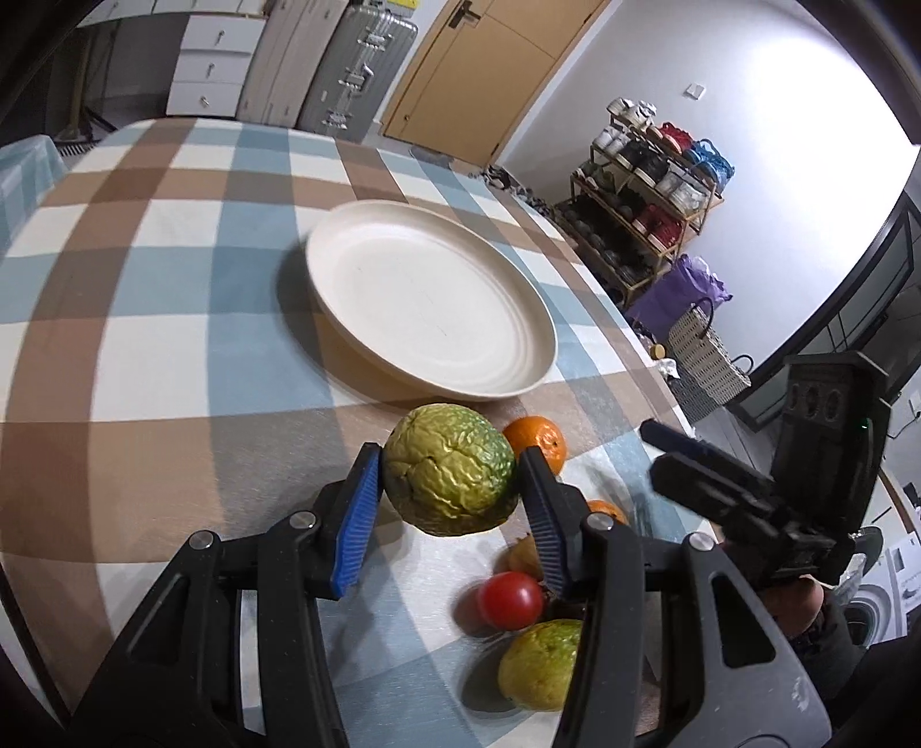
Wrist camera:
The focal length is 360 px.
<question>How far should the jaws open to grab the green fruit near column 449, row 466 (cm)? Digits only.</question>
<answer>4.4</answer>
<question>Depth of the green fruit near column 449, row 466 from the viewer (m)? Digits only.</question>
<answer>0.105</answer>
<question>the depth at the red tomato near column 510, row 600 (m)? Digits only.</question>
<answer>0.125</answer>
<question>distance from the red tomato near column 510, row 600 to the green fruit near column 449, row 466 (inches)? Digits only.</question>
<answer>3.1</answer>
